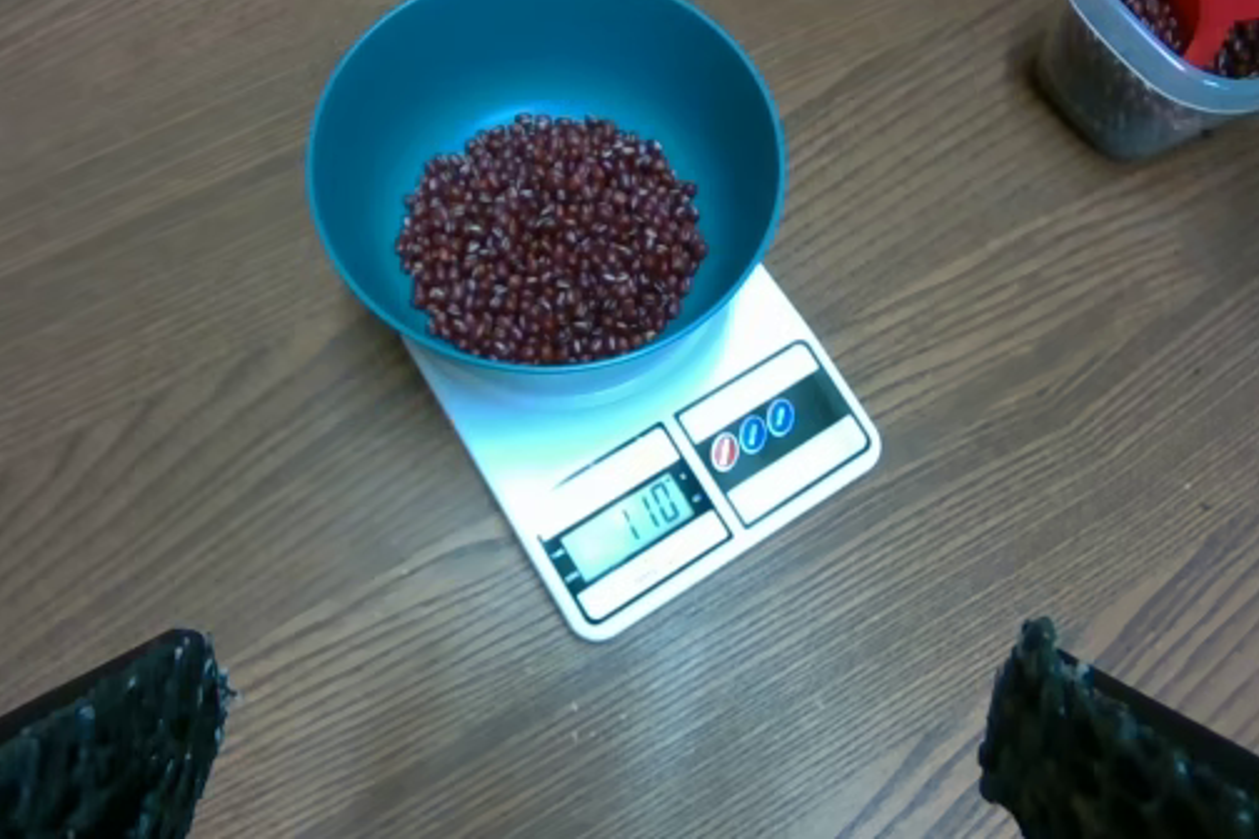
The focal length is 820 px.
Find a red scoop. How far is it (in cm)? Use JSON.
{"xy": [1217, 3], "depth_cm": 35.7}
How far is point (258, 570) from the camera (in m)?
0.332
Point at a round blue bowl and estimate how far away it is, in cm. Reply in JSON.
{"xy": [550, 38], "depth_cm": 33.5}
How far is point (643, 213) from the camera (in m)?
0.334
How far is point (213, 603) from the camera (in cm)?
32.7
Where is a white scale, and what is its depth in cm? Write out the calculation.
Pixel: (655, 463)
Endpoints: (497, 498), (803, 323)
Apparent span = √((803 − 497)² + (498 − 323)²) = 353 px
Physical span ≈ 15.1 cm
Depth = focal length × physical span ÷ apparent span = 820 × 15.1 ÷ 353 = 35.1 cm
